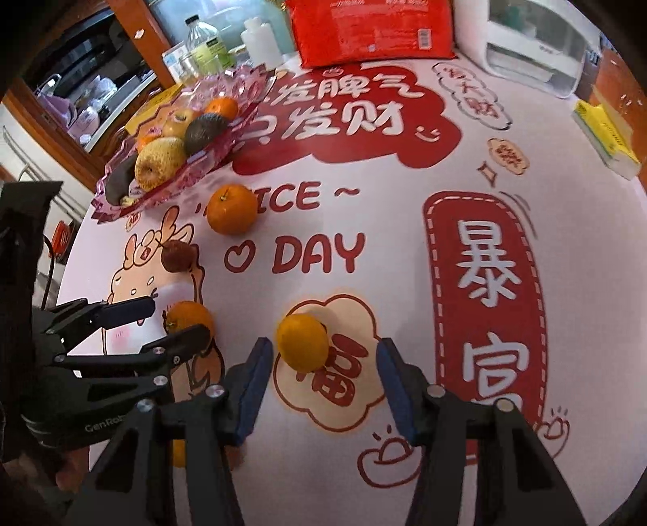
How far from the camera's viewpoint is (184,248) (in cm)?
19.4

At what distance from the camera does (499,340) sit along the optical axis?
5.31 inches

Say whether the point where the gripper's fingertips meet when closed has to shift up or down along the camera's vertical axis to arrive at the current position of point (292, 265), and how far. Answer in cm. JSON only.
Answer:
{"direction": "up", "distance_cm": 4.7}

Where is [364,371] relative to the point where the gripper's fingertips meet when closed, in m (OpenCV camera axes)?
(0.025, 0.023, 0.020)

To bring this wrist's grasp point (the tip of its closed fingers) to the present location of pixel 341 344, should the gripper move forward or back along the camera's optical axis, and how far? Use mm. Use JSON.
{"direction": "forward", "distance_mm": 29}

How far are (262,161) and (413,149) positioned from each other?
15.5 centimetres

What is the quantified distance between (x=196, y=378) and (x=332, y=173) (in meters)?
0.211

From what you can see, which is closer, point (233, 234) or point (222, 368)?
point (222, 368)

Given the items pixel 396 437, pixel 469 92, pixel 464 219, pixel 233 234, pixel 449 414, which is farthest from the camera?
pixel 469 92

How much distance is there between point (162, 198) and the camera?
183 mm

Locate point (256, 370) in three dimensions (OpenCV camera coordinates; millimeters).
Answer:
(-27, 37, 91)

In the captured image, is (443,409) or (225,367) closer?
(443,409)

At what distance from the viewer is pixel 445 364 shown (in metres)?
0.139

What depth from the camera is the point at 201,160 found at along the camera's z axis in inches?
6.45

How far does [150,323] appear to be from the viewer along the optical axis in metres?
0.195

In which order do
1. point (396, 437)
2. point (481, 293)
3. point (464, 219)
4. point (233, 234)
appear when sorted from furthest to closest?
point (233, 234) → point (464, 219) → point (481, 293) → point (396, 437)

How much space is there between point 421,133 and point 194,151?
0.240 meters

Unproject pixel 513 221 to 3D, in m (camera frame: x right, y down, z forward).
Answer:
(0.160, -0.049, 0.161)

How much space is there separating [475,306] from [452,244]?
49 mm

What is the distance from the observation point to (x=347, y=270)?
0.175 m

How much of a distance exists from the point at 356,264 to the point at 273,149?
0.166 m

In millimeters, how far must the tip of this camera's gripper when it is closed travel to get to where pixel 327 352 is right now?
15

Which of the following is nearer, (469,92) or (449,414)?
(449,414)

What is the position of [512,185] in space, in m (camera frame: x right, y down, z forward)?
(0.179, -0.088, 0.172)

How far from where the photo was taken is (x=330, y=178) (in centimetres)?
20.9

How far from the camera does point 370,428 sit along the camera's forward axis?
135 millimetres

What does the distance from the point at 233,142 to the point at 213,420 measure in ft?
0.729
